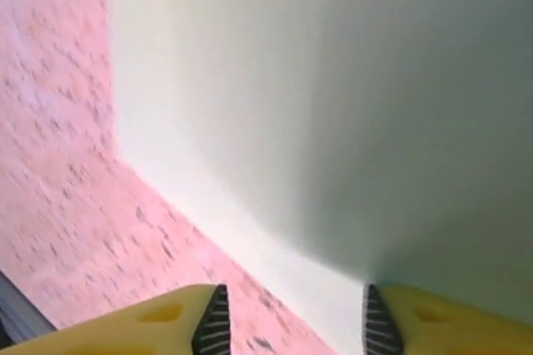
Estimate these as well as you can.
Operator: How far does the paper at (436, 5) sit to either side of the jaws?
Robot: Right 1.5 centimetres.
